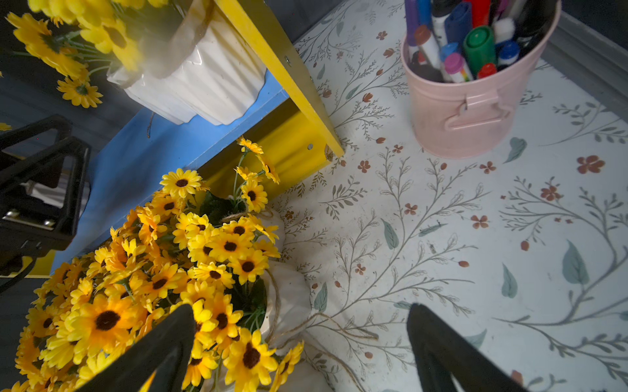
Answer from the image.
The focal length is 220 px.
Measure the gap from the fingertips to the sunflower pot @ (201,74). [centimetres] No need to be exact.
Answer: 19
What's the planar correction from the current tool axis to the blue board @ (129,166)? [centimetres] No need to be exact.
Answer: 27 left, 3 down
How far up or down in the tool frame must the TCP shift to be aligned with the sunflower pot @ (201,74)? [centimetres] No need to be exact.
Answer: 9 up
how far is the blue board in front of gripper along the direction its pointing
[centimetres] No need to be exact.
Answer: 26
